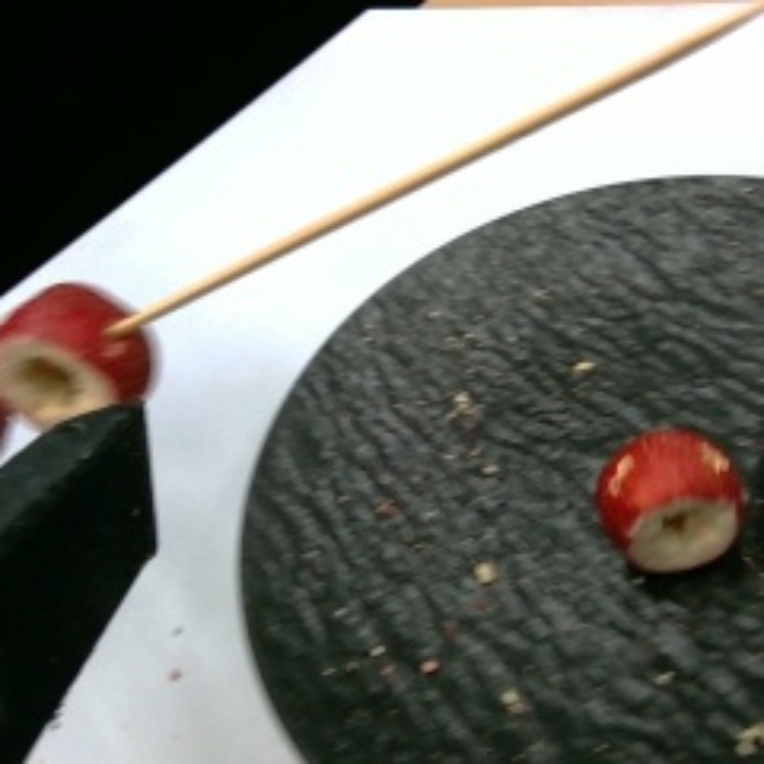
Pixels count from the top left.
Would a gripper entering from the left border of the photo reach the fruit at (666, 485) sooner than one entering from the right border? no
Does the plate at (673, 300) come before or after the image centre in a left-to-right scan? after
